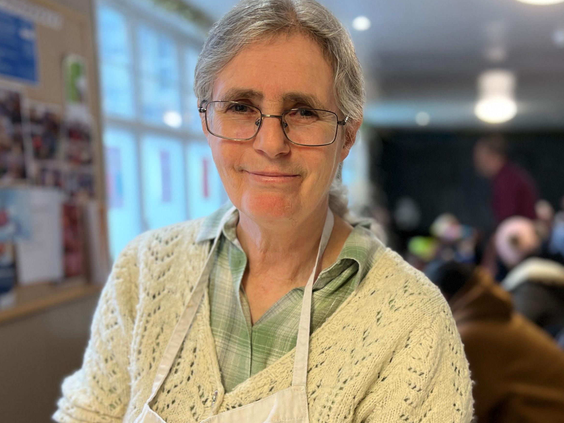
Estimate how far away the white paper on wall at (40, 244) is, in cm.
215.6
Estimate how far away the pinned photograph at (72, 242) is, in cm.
233.4
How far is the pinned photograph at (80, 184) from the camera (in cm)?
236.9
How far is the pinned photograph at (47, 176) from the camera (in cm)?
218.2
